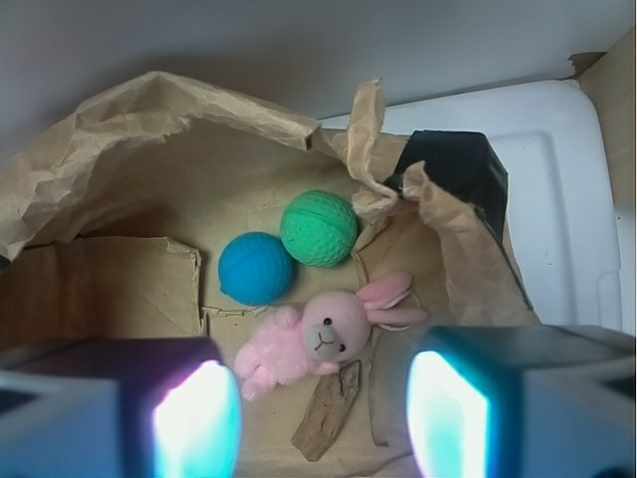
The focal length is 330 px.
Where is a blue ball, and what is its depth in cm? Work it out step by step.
Pixel: (255, 263)
Edge pixels: (218, 268), (294, 268)
Size in pixels = 294 − 218 = 76 px
True size ≈ 3.9 cm
Depth = focal length × true size ÷ size in pixels = 330 × 3.9 ÷ 76 = 16.9 cm
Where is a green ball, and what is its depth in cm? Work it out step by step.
Pixel: (319, 228)
Edge pixels: (318, 190), (318, 266)
Size in pixels = 266 − 190 = 76 px
True size ≈ 3.7 cm
Depth = focal length × true size ÷ size in pixels = 330 × 3.7 ÷ 76 = 16.1 cm
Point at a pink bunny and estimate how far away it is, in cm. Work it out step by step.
Pixel: (302, 341)
Edge pixels: (234, 365), (399, 308)
Size in pixels = √((399 − 234)² + (365 − 308)²) = 175 px
True size ≈ 9.6 cm
Depth = focal length × true size ÷ size in pixels = 330 × 9.6 ÷ 175 = 18.1 cm
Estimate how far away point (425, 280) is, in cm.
18.2
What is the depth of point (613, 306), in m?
0.163
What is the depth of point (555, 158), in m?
0.165
